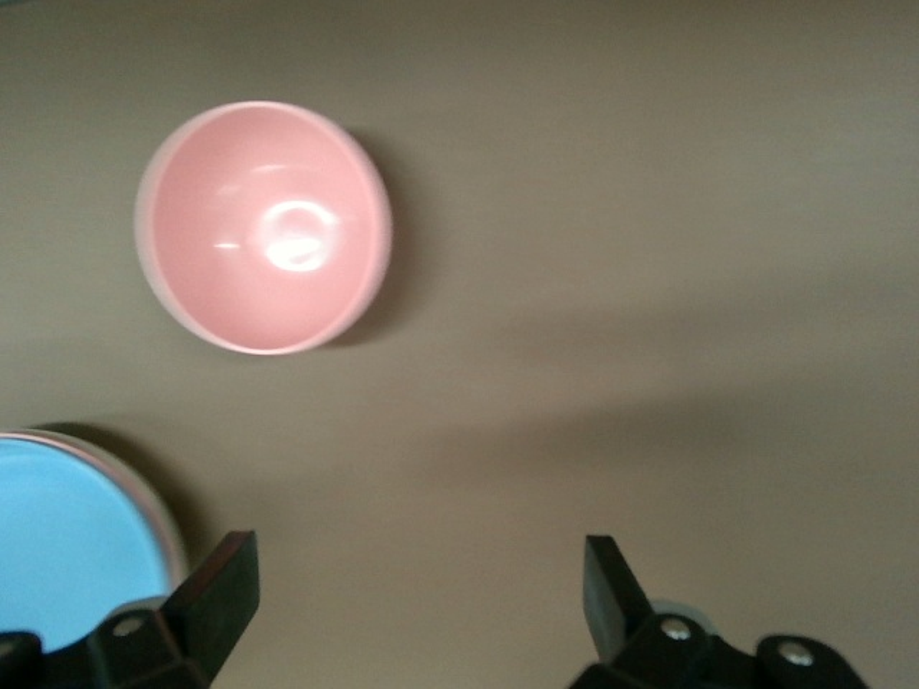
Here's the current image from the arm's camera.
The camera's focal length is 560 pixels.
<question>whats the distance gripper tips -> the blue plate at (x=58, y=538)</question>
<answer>approximately 0.350 m</answer>
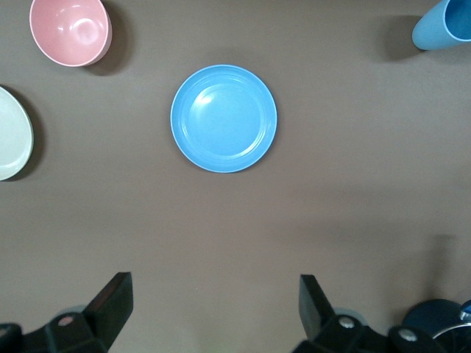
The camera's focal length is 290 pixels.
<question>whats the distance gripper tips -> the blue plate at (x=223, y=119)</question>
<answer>approximately 0.421 m</answer>
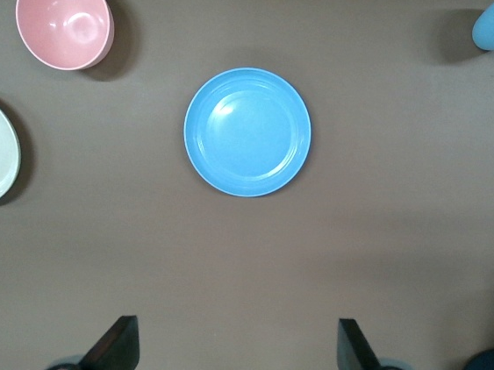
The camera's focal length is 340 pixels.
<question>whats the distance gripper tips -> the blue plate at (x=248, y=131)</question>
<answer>approximately 0.422 m</answer>
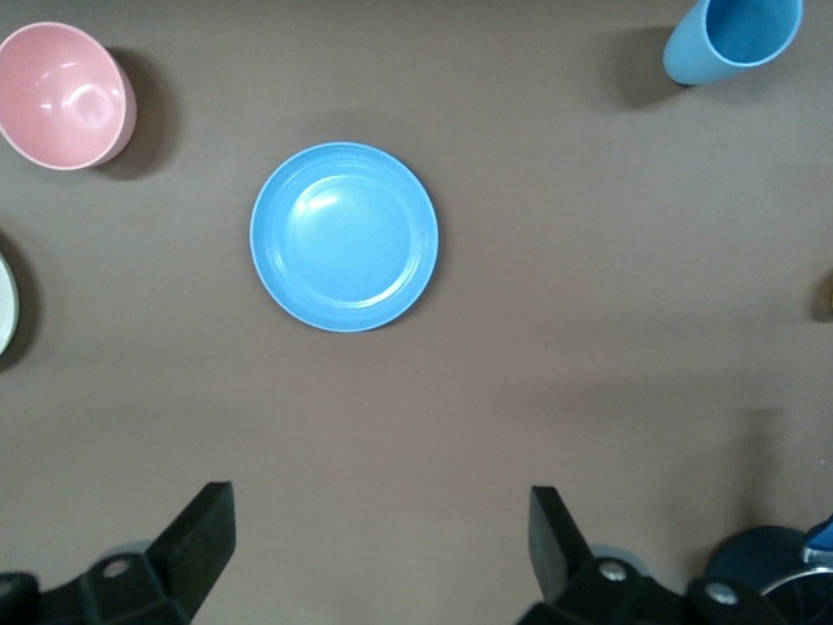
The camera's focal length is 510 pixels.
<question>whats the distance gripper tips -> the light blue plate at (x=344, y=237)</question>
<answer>approximately 0.416 m</answer>
